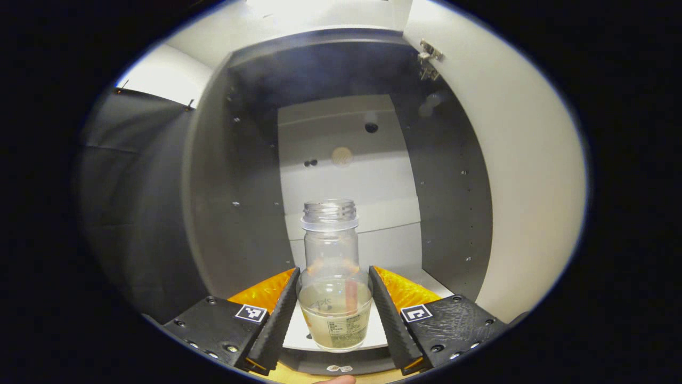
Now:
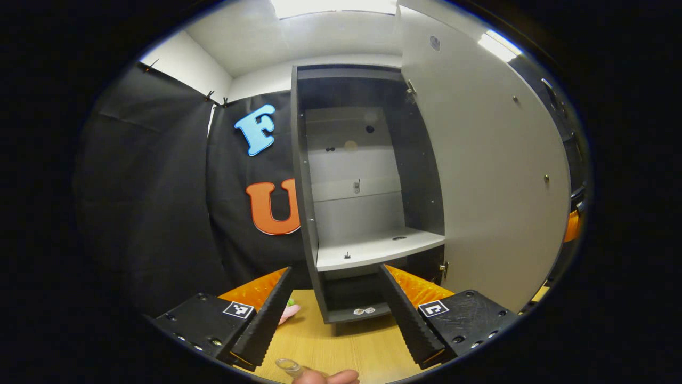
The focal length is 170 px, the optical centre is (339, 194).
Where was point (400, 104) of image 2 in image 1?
[414, 84]
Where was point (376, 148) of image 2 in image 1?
[382, 157]
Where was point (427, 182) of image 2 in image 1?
[463, 223]
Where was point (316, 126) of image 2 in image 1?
[293, 129]
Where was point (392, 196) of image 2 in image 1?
[406, 231]
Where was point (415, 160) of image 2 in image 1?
[445, 181]
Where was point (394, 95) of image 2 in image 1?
[401, 72]
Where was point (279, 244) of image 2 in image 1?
hidden
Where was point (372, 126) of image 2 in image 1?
[374, 123]
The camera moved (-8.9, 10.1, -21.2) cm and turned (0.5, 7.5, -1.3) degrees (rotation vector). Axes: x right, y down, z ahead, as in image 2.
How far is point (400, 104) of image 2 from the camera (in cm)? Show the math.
Same point in image 1: (414, 84)
Lens distortion: too large to triangulate
Estimated depth ≈ 49.3 cm
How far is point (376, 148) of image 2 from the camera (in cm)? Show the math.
Same point in image 1: (382, 157)
Lens distortion: too large to triangulate
Estimated depth ≈ 63.9 cm
